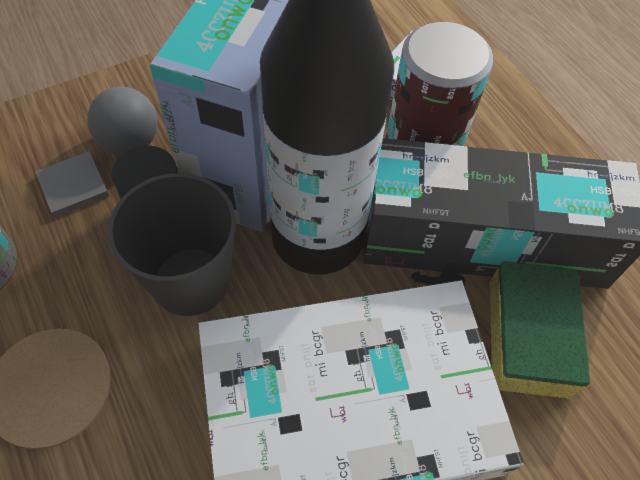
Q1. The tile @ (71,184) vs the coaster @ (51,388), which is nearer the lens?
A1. The coaster

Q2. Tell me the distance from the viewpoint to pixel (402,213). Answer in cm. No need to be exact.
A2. 44 cm

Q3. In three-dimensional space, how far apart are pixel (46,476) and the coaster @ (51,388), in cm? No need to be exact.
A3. 6 cm

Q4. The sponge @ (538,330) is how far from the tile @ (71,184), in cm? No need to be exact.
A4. 38 cm

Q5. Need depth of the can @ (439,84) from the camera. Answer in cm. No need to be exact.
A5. 44 cm

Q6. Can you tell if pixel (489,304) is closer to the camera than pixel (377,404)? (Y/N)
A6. N

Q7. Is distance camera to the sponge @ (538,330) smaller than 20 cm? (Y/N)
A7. N

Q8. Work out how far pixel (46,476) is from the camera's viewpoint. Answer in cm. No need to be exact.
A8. 42 cm

